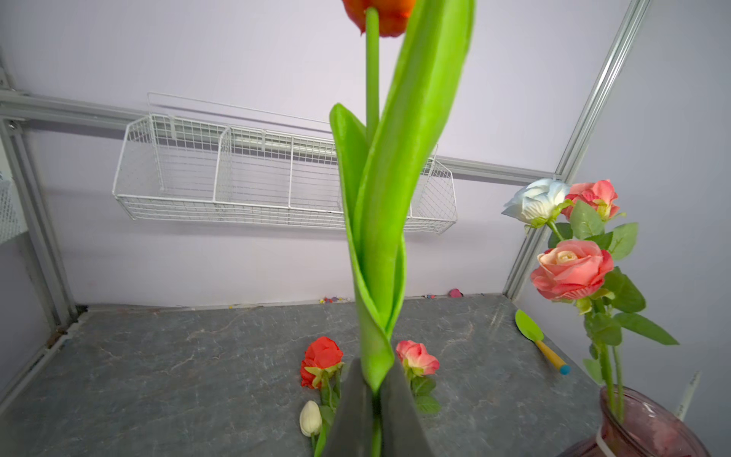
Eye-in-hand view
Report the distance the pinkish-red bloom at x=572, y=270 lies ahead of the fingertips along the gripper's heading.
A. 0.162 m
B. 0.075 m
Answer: A.
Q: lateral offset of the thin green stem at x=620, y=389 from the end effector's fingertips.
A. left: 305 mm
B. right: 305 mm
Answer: B.
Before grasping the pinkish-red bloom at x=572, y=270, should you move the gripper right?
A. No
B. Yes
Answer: B.
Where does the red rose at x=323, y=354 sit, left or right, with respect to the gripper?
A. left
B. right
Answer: A.
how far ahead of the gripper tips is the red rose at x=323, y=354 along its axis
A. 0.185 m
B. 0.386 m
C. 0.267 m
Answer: C.
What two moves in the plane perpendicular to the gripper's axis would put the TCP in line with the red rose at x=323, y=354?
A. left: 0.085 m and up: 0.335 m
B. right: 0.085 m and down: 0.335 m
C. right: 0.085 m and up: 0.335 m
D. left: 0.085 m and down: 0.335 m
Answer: D.
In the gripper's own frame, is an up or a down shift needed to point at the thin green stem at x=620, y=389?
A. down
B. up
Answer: A.
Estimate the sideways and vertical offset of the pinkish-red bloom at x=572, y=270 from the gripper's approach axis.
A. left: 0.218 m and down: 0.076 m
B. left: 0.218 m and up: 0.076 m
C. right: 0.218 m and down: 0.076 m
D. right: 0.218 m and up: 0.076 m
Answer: C.
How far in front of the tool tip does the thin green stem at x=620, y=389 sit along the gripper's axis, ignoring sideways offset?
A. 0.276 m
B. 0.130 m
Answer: B.
